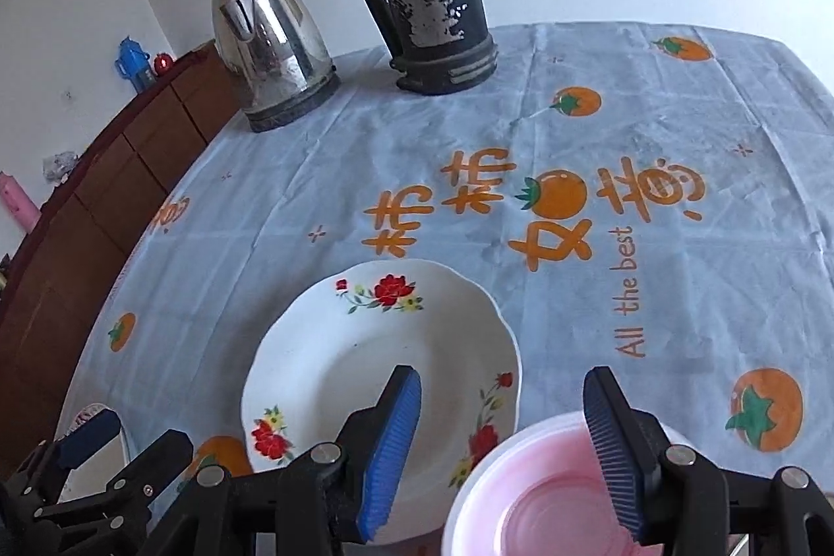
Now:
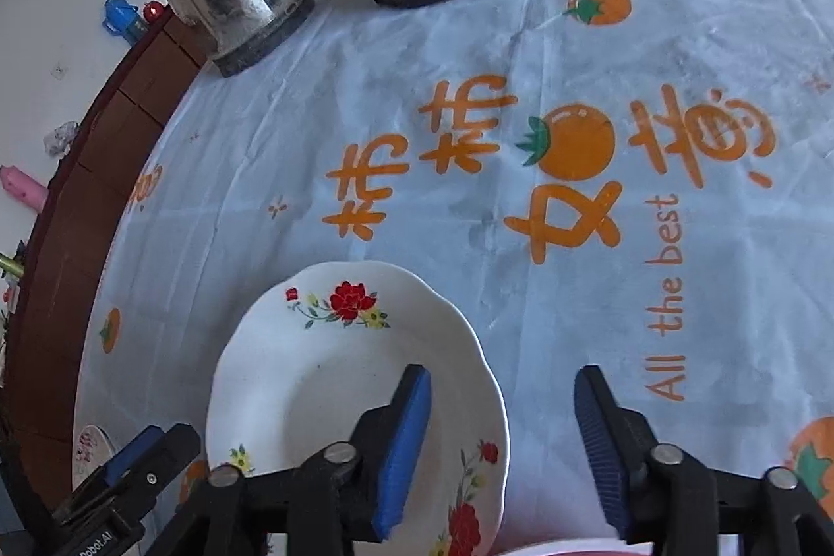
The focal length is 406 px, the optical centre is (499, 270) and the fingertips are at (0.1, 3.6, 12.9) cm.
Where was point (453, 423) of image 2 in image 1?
[474, 371]
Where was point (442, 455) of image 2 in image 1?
[462, 397]
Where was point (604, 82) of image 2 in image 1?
[579, 155]
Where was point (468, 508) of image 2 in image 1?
[488, 428]
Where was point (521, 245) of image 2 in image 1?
[520, 260]
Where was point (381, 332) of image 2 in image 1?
[414, 314]
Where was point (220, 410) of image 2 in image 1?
[262, 377]
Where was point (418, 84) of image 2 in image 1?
[439, 152]
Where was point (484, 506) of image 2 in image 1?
[503, 421]
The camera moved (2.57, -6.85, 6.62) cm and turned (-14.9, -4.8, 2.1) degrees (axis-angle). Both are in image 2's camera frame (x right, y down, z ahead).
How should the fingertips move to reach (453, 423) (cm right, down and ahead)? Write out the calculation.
Same point in image 1: (474, 371)
Lens distortion: small
Corrected for the turn = (474, 371) rotated by (14.9, 4.8, -2.1) degrees = (510, 264)
Disparity in y = 264 - 423 = -159 px
Pixels from centre = 264 - 270 = -6 px
Depth = (focal length * move down - pixels from centre * move ahead) / disparity = (406 * (-6.85) - (-6) * 6.62) / (-159) = (-2781.1 - (-39.72)) / (-159) = -2741.38 / (-159) = 17.2 cm
Right of the camera ~ -2.0 cm
Down from the camera ~ 6.9 cm
From the fingertips = (right, down, depth) - fingertips = (-2.0, 6.9, 17.2) - (0.1, 3.6, 12.9) = (-2.1, 3.3, 4.3) cm
Between the fingers? no
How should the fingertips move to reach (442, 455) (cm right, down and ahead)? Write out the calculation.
Same point in image 1: (462, 397)
Lens distortion: small
Corrected for the turn = (462, 397) rotated by (14.9, 4.8, -2.1) degrees = (500, 288)
Disparity in y = 288 - 455 = -167 px
Pixels from centre = 288 - 270 = 18 px
Depth = (focal length * move down - pixels from centre * move ahead) / disparity = (406 * (-6.85) - 18 * 6.62) / (-167) = (-2781.1 - 119.16) / (-167) = -2900.26 / (-167) = 17.4 cm
Right of the camera ~ -2.7 cm
Down from the camera ~ 8.6 cm
From the fingertips = (right, down, depth) - fingertips = (-2.7, 8.6, 17.4) - (0.1, 3.6, 12.9) = (-2.8, 5.0, 4.5) cm
Between the fingers? no
